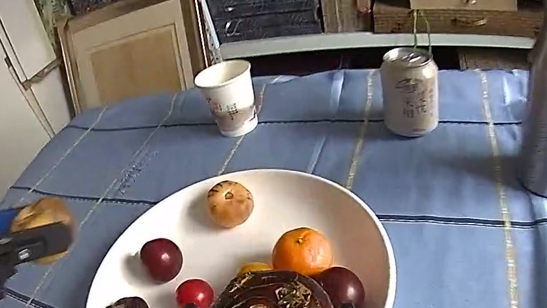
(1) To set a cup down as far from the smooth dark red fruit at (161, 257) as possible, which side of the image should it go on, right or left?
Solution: Right.
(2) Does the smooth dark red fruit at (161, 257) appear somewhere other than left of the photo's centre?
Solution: No.
